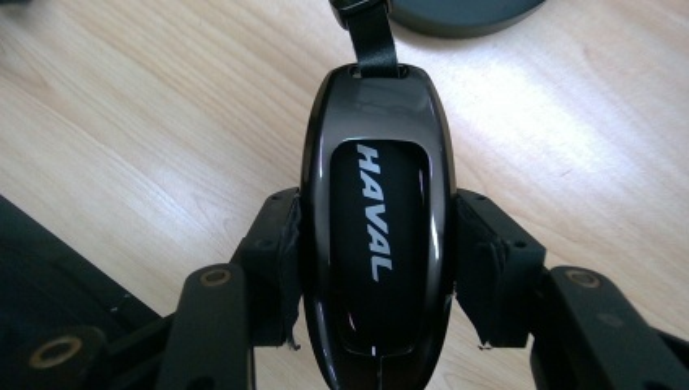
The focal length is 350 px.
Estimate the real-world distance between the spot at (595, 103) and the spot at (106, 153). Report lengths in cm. 34.3 cm
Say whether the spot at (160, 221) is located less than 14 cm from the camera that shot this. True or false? false
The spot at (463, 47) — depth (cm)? 22.5 cm
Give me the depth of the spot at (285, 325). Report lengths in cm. 7.6 cm
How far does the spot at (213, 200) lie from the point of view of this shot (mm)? 262 mm
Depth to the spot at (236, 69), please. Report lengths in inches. 9.7 in
